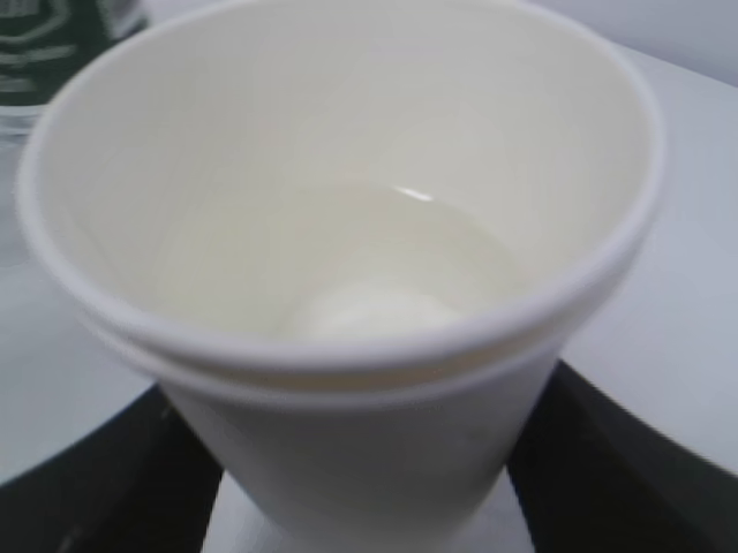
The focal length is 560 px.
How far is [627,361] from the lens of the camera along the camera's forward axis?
18.6 centimetres

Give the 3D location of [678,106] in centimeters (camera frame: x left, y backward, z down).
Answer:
(-17.9, -33.3, -8.7)

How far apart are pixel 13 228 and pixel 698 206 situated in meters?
0.287

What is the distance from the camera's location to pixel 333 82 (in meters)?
0.100

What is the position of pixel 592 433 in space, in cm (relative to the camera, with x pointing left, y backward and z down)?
(-3.2, -8.2, 2.6)

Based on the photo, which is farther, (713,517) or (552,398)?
(552,398)

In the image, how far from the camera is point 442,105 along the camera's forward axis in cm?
10.1

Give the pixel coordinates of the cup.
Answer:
(346, 381)

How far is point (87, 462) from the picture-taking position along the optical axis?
74 mm

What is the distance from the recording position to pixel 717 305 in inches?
8.18

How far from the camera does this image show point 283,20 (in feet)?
0.297

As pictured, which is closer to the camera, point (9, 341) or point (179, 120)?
point (179, 120)

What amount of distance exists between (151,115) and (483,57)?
0.170 ft

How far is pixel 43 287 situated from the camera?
198 millimetres

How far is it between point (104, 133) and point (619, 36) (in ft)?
1.362

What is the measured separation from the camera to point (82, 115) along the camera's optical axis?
73 millimetres

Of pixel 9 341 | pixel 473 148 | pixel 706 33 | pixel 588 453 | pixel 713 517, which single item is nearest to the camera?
pixel 713 517

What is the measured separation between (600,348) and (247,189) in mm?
137
